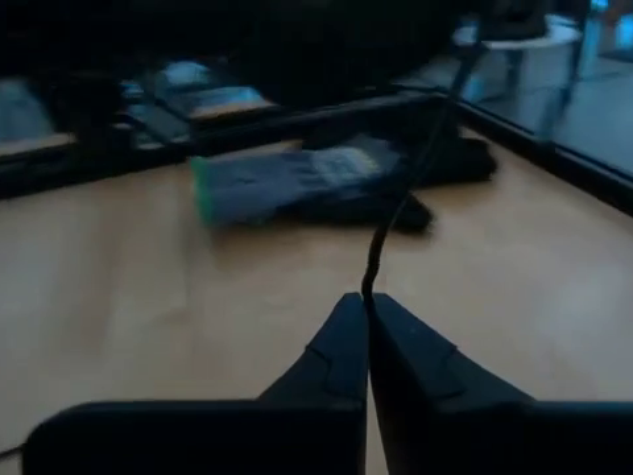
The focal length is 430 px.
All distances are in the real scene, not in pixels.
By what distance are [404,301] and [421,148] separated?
0.521 feet

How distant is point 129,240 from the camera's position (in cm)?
32.5

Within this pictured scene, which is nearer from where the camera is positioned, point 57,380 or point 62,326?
point 57,380

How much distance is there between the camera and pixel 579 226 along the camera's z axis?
0.939ft

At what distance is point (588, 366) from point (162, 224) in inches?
11.69

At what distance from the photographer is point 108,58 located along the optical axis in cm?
14.1

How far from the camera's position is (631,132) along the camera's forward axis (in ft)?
7.05

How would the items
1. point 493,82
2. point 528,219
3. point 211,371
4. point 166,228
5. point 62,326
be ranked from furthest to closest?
point 493,82 > point 166,228 > point 528,219 > point 62,326 > point 211,371

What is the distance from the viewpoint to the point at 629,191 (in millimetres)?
286

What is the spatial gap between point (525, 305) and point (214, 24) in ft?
0.67

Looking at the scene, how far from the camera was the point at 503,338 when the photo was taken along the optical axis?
214 mm

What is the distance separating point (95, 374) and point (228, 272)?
0.10 metres

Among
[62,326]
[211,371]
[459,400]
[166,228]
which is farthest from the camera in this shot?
[166,228]

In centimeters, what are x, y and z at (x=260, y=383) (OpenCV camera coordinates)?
(-2.7, 7.1, 20.7)

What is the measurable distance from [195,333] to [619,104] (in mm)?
3008

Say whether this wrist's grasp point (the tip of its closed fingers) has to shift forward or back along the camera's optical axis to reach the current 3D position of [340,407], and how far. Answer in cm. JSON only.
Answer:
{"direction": "back", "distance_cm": 7.4}

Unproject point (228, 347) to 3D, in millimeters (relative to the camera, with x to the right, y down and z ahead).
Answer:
(-46, 58, 228)

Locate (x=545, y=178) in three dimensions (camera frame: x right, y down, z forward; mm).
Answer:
(186, -48, 342)

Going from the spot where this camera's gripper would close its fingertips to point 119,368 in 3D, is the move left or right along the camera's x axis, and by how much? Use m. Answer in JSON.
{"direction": "left", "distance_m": 0.116}

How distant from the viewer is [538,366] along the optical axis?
7.80 inches

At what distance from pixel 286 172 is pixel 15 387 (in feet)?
0.71

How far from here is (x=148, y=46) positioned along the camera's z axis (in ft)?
0.46

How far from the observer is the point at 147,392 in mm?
209

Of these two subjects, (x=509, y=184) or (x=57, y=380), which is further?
(x=509, y=184)

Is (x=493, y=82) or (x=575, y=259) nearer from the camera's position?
(x=575, y=259)

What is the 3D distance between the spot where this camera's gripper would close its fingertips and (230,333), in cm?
14.6

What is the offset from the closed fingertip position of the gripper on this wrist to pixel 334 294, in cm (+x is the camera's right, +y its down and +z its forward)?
(-0.2, 1.5, 14.5)
